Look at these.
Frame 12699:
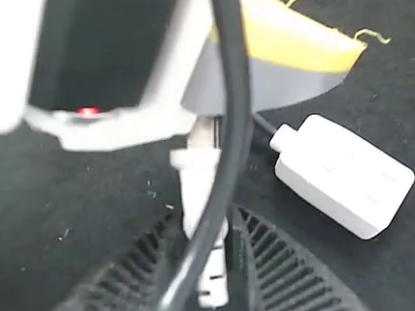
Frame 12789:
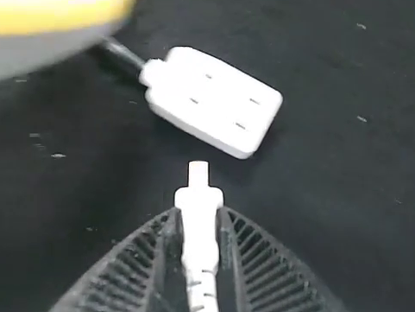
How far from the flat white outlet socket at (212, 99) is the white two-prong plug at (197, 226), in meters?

0.055 m

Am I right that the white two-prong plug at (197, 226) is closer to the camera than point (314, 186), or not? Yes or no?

yes

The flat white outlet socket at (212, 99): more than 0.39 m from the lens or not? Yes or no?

no

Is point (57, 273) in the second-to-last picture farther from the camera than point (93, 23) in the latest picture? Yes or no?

yes

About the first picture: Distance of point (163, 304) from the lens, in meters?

0.087 m

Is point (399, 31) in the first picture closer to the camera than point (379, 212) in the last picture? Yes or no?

no

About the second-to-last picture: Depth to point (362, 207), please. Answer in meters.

0.156 m

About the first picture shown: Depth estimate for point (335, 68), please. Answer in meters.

0.112 m

